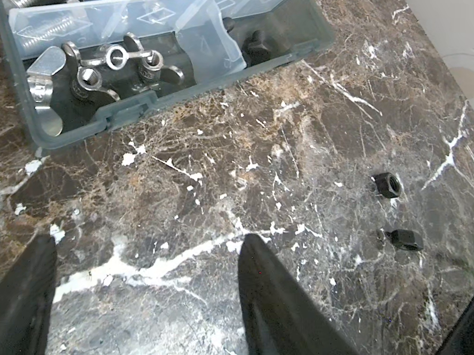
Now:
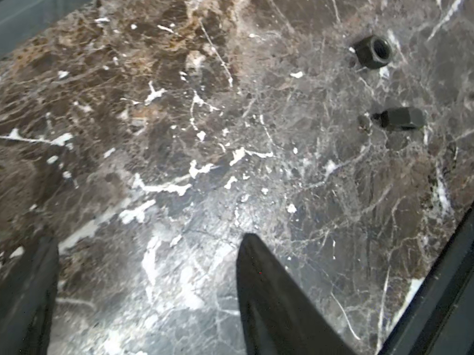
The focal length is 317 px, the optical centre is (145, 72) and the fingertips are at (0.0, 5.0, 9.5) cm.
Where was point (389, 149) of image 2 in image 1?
[396, 261]
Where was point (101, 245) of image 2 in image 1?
[214, 261]
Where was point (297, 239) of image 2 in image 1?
[336, 307]
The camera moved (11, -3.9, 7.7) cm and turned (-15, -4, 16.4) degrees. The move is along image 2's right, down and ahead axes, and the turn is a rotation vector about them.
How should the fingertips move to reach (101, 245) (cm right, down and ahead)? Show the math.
Match in image 1: (214, 261)
Lens distortion: small
Corrected for the turn = (214, 261) rotated by (15, 4, -16.4) degrees = (265, 139)
Parallax in x = 265 - 101 = 164 px
Pixels from centre = 265 - 145 = 120 px
Depth = (focal length * move right - pixels from centre * move ahead) / parallax = (317 * 11 - 120 * 7.7) / 164 = (3487 - 924) / 164 = 2563 / 164 = 15.6 cm
Right of the camera ~ -2.2 cm
Down from the camera ~ 8.0 cm
Offset = (right, down, depth) - fingertips = (-2.2, 8.0, 15.6) - (0.0, 5.0, 9.5) = (-2.2, 3.0, 6.1) cm
Between the fingers? no
